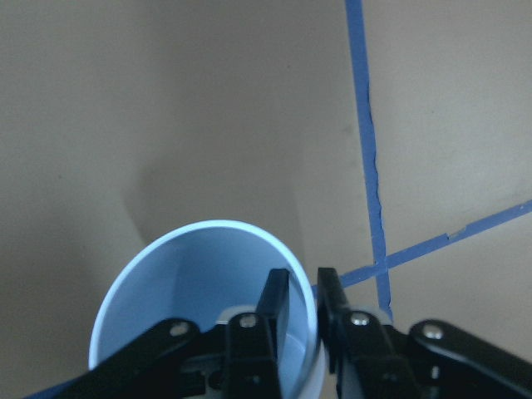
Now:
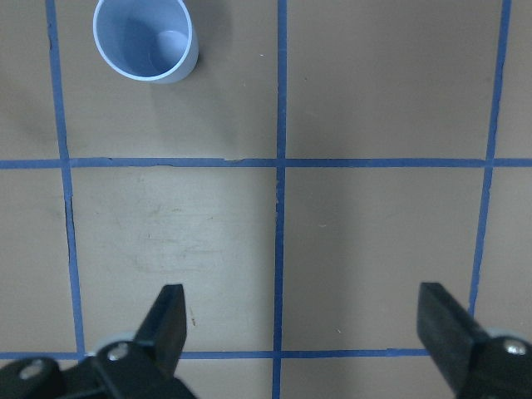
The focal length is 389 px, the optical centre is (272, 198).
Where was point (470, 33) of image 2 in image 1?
[293, 44]
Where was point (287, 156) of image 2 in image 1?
out of view
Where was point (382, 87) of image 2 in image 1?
[140, 203]
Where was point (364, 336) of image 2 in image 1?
out of view
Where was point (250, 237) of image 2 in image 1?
out of view
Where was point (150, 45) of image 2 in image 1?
out of view
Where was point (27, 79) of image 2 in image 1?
out of view
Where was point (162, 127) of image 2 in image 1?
out of view
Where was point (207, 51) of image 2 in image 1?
out of view
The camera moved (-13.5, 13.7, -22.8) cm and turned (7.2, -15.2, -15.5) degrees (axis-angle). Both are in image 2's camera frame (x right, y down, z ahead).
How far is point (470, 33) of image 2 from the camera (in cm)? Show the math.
Same point in image 1: (293, 44)
Lens distortion: small
Corrected for the turn = (293, 44) rotated by (-7.2, 15.2, 15.5) degrees = (432, 115)
Shift in y = 115 - 33 = 82 px
Pixels from centre = 115 - 198 = -83 px
Depth = (focal length * move down - pixels from centre * move ahead) / shift = (389 * 13.7 - (-83) * (-22.8)) / 82 = (5329.3 - 1892.4) / 82 = 3436.9 / 82 = 41.9 cm
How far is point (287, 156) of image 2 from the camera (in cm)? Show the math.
Same point in image 1: out of view, so can't triangulate
Depth by eye: about 43.6 cm
